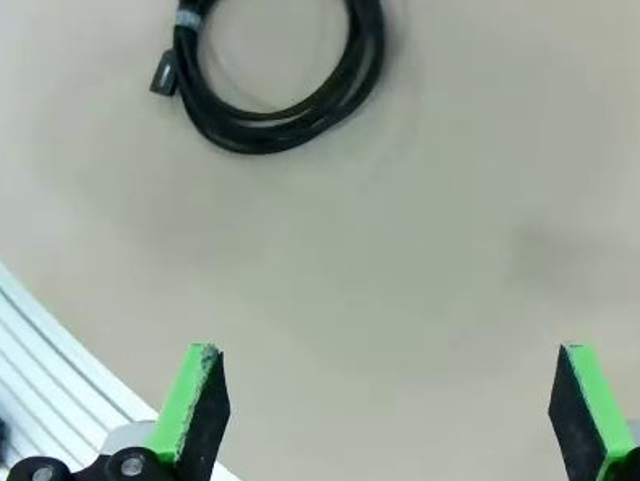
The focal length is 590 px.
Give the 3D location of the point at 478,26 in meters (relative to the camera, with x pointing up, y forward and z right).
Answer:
(0.139, 0.352, 0.102)

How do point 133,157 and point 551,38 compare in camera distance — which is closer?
point 551,38

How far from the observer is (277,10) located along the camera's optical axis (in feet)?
1.262

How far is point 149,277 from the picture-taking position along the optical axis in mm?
399

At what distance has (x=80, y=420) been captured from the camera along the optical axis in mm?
577

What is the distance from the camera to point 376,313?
14.22 inches

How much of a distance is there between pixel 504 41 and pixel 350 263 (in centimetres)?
17.4

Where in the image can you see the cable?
[274,34]

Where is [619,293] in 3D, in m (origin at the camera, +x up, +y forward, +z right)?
(-0.035, 0.326, 0.183)

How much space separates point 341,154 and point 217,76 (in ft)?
0.347

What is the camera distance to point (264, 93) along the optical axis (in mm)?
384

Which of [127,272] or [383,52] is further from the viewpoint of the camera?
[127,272]

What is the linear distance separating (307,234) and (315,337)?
66 mm

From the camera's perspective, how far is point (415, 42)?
362 mm

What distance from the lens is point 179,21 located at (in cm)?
37.8

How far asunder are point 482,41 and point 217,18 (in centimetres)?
18.6

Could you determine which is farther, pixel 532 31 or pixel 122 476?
pixel 532 31

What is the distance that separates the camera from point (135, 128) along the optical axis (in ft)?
1.336
